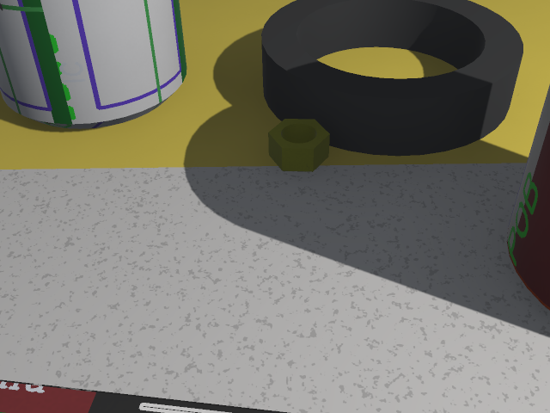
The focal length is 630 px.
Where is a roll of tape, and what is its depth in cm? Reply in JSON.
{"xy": [392, 102], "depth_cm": 22.0}
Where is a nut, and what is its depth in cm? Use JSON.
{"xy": [296, 152], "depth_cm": 22.2}
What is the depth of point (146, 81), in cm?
24.5
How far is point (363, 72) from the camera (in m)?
0.284
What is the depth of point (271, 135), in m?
0.227
